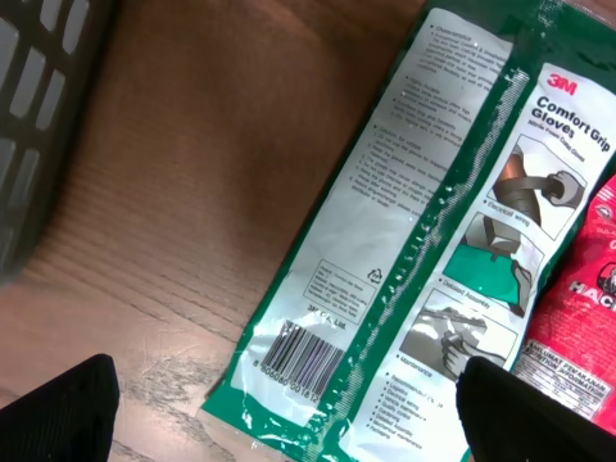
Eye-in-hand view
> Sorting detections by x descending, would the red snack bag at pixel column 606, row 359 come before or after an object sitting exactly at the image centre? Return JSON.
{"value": "before"}
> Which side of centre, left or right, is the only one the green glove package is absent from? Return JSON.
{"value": "left"}
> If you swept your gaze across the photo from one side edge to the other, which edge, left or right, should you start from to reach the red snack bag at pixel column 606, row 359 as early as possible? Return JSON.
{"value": "right"}
